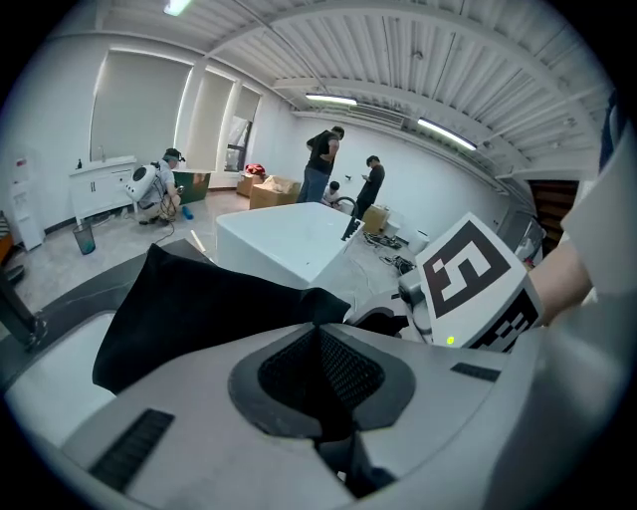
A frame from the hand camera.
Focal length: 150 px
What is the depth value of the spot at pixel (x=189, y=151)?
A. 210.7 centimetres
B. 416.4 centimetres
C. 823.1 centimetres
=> A
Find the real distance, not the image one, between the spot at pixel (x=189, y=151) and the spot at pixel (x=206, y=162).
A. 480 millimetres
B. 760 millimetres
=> A
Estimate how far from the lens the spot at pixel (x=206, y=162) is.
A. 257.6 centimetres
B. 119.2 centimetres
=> A
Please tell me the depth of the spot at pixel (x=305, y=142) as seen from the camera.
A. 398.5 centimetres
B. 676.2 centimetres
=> A
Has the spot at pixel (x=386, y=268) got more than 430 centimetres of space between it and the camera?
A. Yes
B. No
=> B
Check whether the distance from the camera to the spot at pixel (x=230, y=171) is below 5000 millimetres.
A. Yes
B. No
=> A
